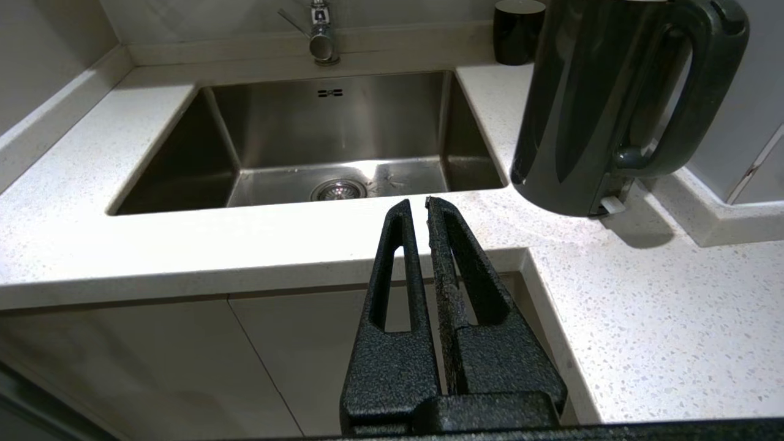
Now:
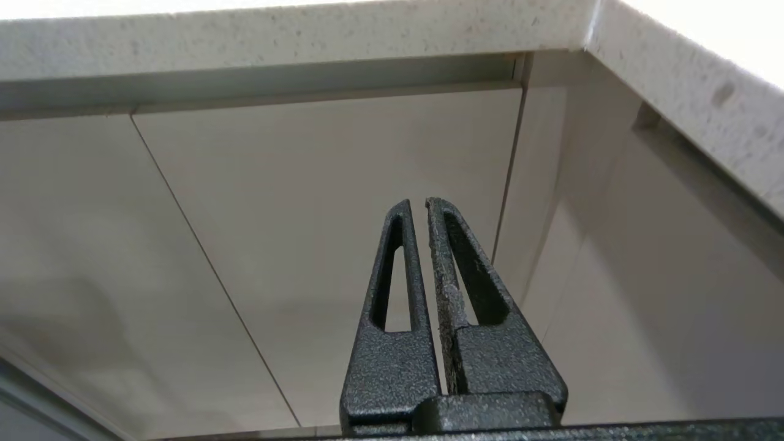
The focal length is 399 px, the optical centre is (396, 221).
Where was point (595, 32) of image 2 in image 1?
[525, 268]
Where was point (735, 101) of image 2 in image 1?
[574, 373]
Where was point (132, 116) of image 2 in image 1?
[228, 300]
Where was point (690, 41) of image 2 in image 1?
[560, 325]
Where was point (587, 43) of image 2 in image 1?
[520, 269]
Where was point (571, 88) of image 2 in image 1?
[516, 280]
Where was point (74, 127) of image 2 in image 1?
[190, 308]
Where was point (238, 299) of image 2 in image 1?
[283, 389]
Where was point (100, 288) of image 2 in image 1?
[184, 386]
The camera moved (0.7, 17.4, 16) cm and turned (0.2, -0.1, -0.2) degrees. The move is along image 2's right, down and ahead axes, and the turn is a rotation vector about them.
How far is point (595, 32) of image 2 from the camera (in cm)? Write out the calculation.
In image 1: (525, 268)
Lens distortion: small
Corrected for the turn = (525, 268) rotated by (-0.2, 0.1, 0.2) degrees = (526, 270)
Shift in y = 270 - 32 = 238 px
Pixels from centre = 270 - 221 = 49 px
Depth = (focal length * move down - pixels from centre * move ahead) / shift = (399 * 17.4 - 49 * 16) / 238 = (6942.6 - 784) / 238 = 6158.6 / 238 = 25.9 cm
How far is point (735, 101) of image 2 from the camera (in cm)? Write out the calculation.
In image 1: (574, 373)
Lens distortion: small
Corrected for the turn = (574, 373) rotated by (-0.2, 0.1, 0.2) degrees = (575, 375)
Shift in y = 375 - 101 = 274 px
Pixels from centre = 375 - 221 = 154 px
Depth = (focal length * move down - pixels from centre * move ahead) / shift = (399 * 17.4 - 154 * 16) / 274 = (6942.6 - 2464) / 274 = 4478.6 / 274 = 16.3 cm
